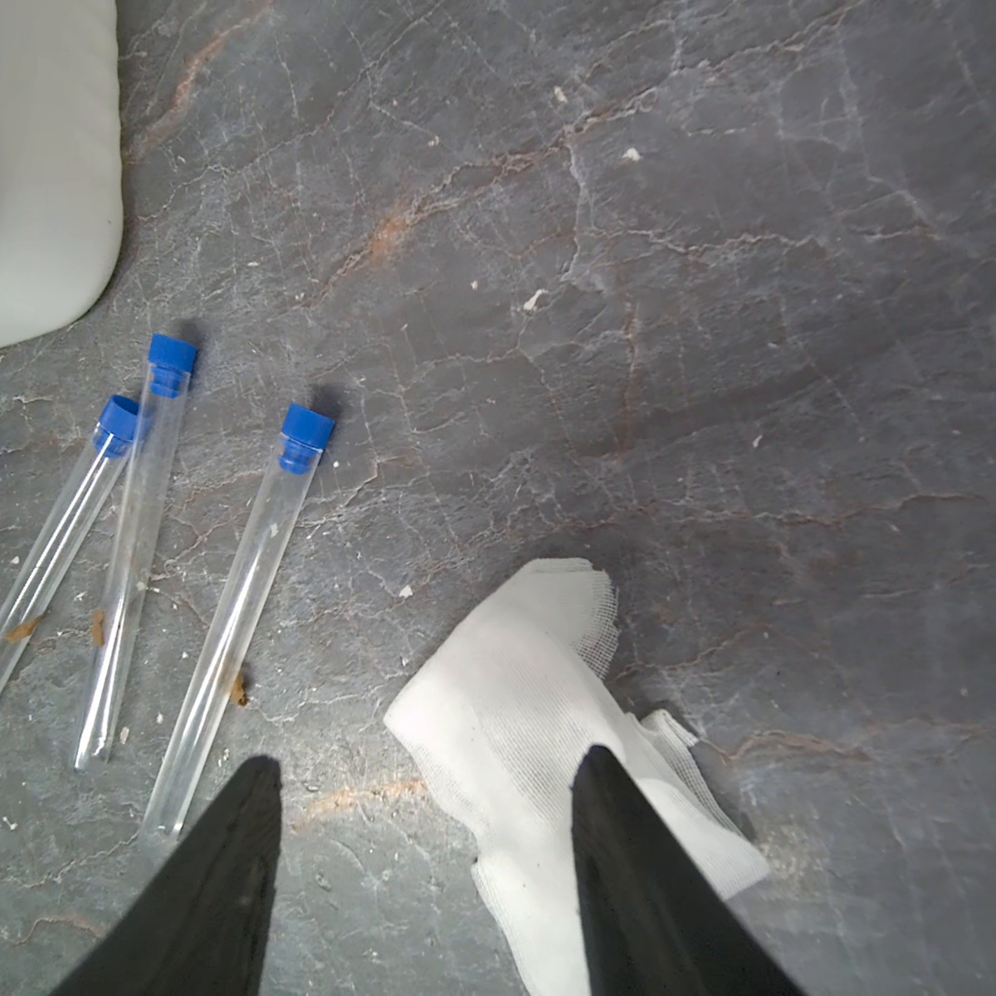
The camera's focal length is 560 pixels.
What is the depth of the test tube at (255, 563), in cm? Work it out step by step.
Physical size ≈ 16.3 cm
Edge pixels: (153, 836), (313, 411)
Size in pixels = √((313 - 153)² + (836 - 411)²) = 454 px
Distance from the camera = focal length × physical size / size in pixels = 560 × 16.3 / 454 = 20.1 cm
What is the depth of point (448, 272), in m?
0.183
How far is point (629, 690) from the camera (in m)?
0.159
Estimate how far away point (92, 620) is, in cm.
22.7
